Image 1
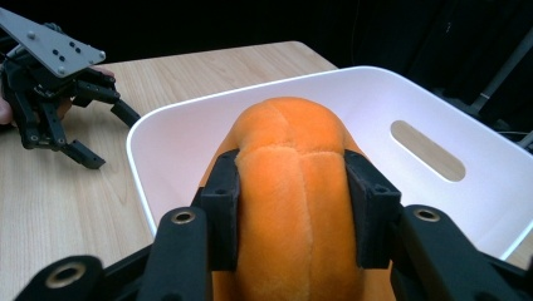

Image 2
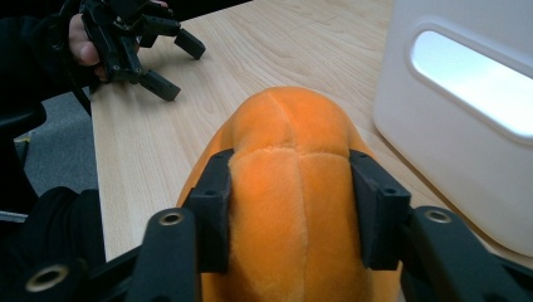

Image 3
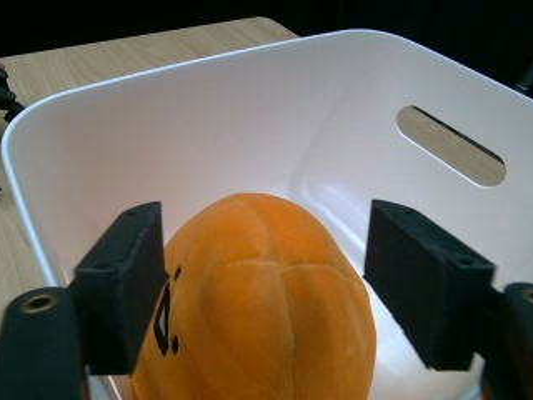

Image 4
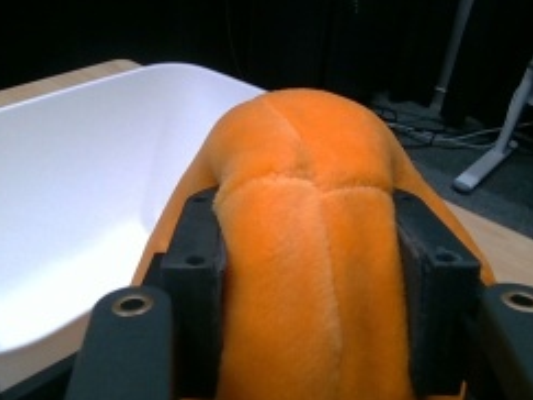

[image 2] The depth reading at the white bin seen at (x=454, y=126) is 16.5 centimetres.
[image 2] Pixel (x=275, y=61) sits 35.9 centimetres from the camera.
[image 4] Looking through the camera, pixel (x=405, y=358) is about 8.1 centimetres away.
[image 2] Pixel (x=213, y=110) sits 30.8 centimetres from the camera.
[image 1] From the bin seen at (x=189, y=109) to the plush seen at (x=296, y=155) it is 13.1 centimetres.
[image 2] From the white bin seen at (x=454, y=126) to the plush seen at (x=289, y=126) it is 13.2 centimetres.
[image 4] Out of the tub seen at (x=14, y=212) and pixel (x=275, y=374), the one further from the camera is the tub seen at (x=14, y=212).
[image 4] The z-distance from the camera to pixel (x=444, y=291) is 7.5 centimetres.
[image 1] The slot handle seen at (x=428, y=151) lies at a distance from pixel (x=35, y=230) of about 51.2 centimetres.
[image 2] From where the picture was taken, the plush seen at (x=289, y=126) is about 8.8 centimetres away.
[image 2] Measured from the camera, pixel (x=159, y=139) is 28.2 centimetres away.
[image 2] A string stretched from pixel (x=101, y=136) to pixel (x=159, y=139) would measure 6.7 centimetres.
